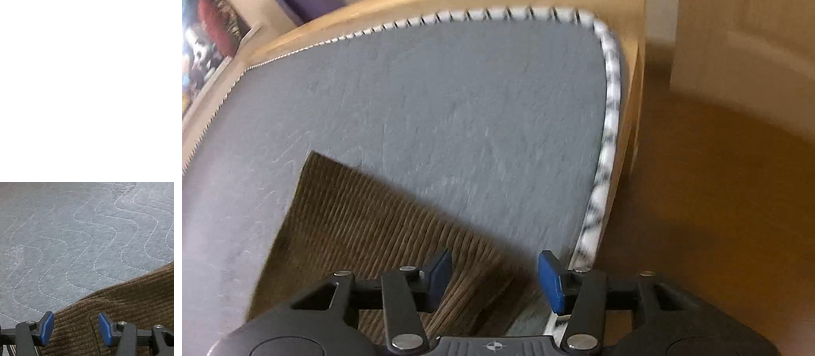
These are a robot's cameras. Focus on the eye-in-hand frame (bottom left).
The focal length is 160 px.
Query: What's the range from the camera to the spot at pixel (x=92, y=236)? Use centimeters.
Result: about 34.8 cm
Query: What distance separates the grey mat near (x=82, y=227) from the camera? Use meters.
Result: about 0.365 m
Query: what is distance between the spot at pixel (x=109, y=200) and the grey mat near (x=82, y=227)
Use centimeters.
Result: about 12.2 cm
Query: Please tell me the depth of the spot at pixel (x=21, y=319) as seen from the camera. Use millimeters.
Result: about 266 mm
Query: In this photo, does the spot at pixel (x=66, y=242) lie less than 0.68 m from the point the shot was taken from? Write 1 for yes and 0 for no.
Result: 1
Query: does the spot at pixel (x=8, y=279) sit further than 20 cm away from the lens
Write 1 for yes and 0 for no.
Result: 1
